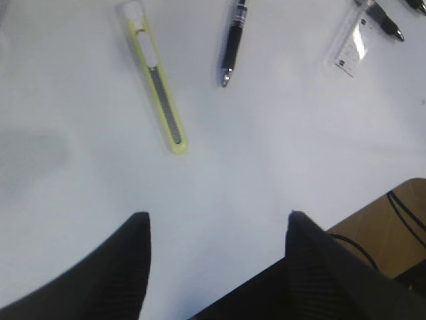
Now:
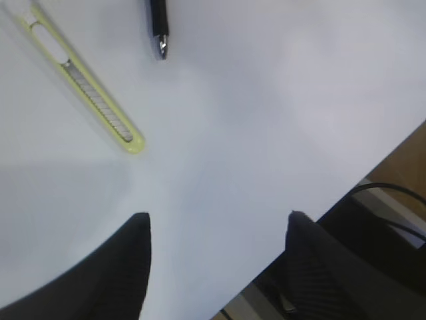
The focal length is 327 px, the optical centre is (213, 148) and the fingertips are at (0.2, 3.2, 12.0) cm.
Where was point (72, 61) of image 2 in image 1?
[158, 68]
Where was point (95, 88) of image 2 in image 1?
[166, 94]
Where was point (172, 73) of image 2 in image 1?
[226, 100]
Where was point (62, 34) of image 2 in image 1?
[154, 44]
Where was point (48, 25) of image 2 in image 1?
[150, 35]
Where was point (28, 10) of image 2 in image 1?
[140, 18]
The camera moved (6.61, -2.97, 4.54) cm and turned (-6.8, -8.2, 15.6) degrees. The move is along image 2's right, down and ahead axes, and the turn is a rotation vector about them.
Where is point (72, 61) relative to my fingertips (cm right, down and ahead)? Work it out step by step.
In image 1: (158, 68)
Lens distortion: small
Without the rotation = (158, 68) rotated by (6.8, 8.2, -15.6) degrees = (179, 40)
Shift in x = 179 − 72 = 107 px
Pixels from centre = 179 − 213 = -34 px
Depth = (focal length × move right − pixels from centre × move ahead) / shift = (327 × 6.61 − (-34) × 4.54) / 107 = (2161.47 − (-154.36)) / 107 = 2315.83 / 107 = 21.6 cm
Right of the camera = (x − centre x) × depth / focal length = (72 − 213) × 21.6 / 327 = -9.3 cm
Down from the camera = (y − centre y) × depth / focal length = (61 − 148) × 21.6 / 327 = -5.7 cm
From the fingertips = (right, down, depth) − fingertips = (-9.3, -5.7, 21.6) − (0.2, 3.2, 12.0) = (-9.5, -8.9, 9.6) cm
Would closing now pinch that exact spot? no
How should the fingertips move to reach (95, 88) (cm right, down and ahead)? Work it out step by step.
In image 1: (166, 94)
Lens distortion: small
Without the rotation = (166, 94) rotated by (6.8, 8.2, -15.6) degrees = (194, 63)
Shift in x = 194 − 95 = 99 px
Pixels from centre = 194 − 213 = -19 px
Depth = (focal length × move right − pixels from centre × move ahead) / shift = (327 × 6.61 − (-19) × 4.54) / 99 = (2161.47 − (-86.26)) / 99 = 2247.73 / 99 = 22.7 cm
Right of the camera = (x − centre x) × depth / focal length = (95 − 213) × 22.7 / 327 = -8.2 cm
Down from the camera = (y − centre y) × depth / focal length = (88 − 148) × 22.7 / 327 = -4.2 cm
From the fingertips = (right, down, depth) − fingertips = (-8.2, -4.2, 22.7) − (0.2, 3.2, 12.0) = (-8.4, -7.4, 10.7) cm
Would closing now pinch that exact spot? no
